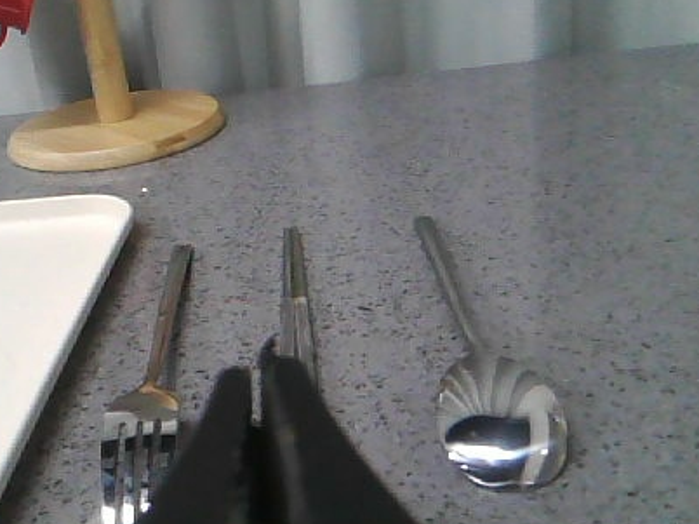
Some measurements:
Operator: From the camera, how far is the spoon at (501, 420), in centimetres? Tell me briefly.
Robot: From the lens, the spoon at (501, 420) is about 25.2cm away.
Operator: distance gripper fingertips→the fork handle at (179, 256), in centimetres? Tell me briefly.
Robot: The gap between the jaw tips and the fork handle at (179, 256) is about 28.5cm.
Operator: am i left of the spoon at (501, 420)
Yes or no?
Robot: Yes.
